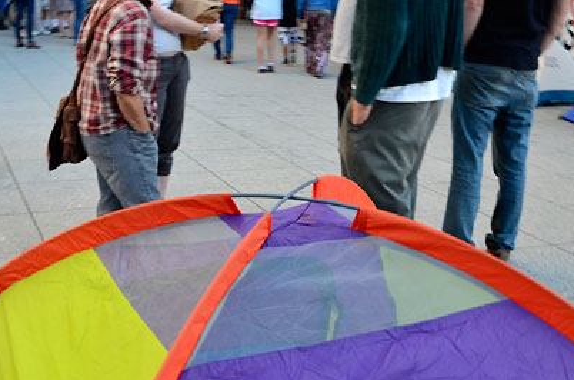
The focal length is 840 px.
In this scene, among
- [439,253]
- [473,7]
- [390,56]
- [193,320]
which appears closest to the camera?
[193,320]

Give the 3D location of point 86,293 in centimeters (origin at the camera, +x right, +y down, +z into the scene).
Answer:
(-53, 27, 219)

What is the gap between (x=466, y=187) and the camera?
4.44m

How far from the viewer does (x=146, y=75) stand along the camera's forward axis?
3.56 meters

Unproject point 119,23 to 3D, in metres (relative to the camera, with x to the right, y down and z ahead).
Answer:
(-0.68, -0.67, 3.41)

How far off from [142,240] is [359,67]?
1466mm

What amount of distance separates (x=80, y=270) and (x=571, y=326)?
128cm

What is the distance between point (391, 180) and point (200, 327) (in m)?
1.94

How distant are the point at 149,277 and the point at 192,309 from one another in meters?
0.23

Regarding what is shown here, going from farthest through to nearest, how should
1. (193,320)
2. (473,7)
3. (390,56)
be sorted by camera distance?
1. (473,7)
2. (390,56)
3. (193,320)

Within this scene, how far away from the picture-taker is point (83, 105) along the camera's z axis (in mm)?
3629

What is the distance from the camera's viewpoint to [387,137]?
3624mm

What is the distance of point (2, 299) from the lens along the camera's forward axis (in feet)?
7.79

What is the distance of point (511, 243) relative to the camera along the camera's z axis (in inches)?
189

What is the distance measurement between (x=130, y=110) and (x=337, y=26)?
950 mm

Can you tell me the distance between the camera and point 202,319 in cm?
187

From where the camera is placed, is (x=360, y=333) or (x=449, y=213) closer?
(x=360, y=333)

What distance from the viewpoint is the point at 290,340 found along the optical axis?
191 centimetres

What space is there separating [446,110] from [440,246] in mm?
8582

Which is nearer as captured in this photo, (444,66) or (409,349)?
(409,349)

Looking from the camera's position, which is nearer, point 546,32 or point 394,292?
point 394,292

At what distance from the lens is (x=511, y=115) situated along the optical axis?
14.9ft

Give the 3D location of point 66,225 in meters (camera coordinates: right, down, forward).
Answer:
(-1.38, 0.21, 5.14)
